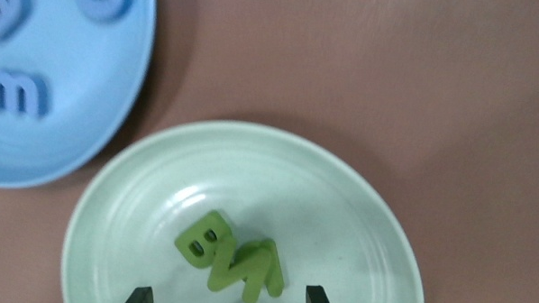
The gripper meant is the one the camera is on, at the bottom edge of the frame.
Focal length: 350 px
| TCP correction for the blue plate seen at <39, 38> (cm; positive means left and down) | 11.3, -13.2 |
| TCP correction for the pale green plate seen at <279, 188> (cm; use signs: + is left and down) | -2.6, -4.7 |
| end effector to the pale green plate seen at <279, 188> axial (cm) | 3.3 |
| jaw tips to the blue plate seen at <39, 38> forward along the gripper's pointing direction (cm) | 5.5 |
